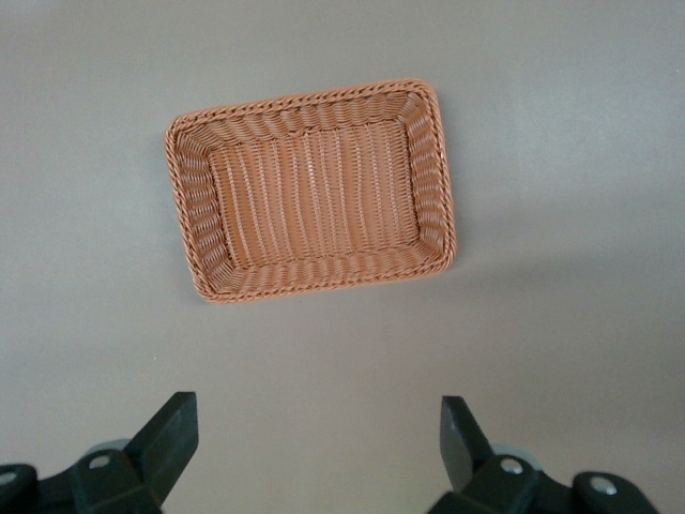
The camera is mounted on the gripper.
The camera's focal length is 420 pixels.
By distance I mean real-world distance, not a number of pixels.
The direct distance between pixel (596, 427) and pixel (299, 53) works out to 0.699 meters.
The direct distance between pixel (628, 485) and pixel (404, 180) works out to 0.502 meters.
The direct distance between pixel (254, 231) and pixel (523, 81) works out to 0.421 meters.
Pixel (299, 53) is at a depth of 0.554 meters.
